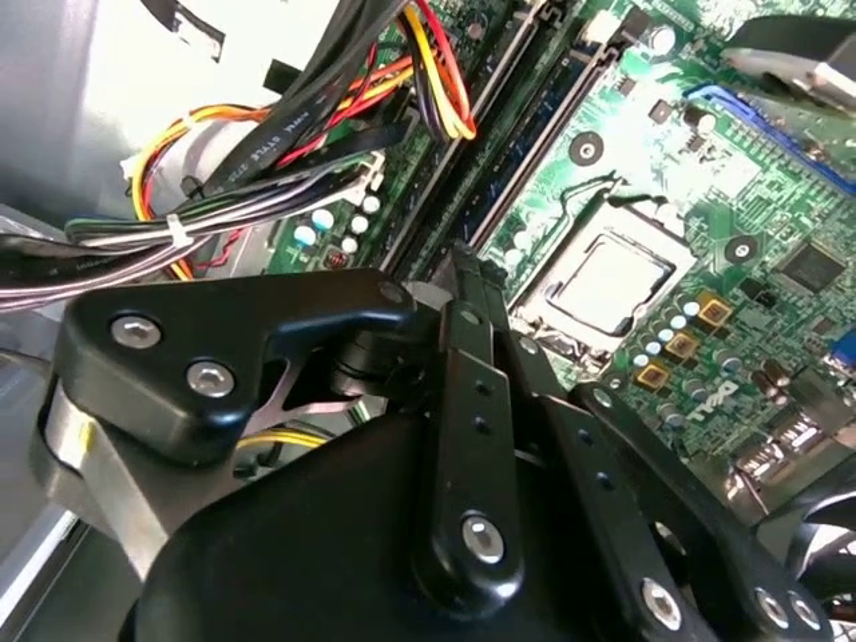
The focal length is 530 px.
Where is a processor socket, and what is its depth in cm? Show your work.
Location: (619, 261)
Endpoints: (557, 331), (654, 219)
Size in the image = sqrt((654 - 557)^2 + (331 - 219)^2) = 148 px
Physical size ≈ 5.6 cm
Depth = focal length * physical size / size in the image = 530 * 5.6 / 148 = 20.1 cm
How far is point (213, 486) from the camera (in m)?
0.07
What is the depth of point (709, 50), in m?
0.16
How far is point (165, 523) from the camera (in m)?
0.06
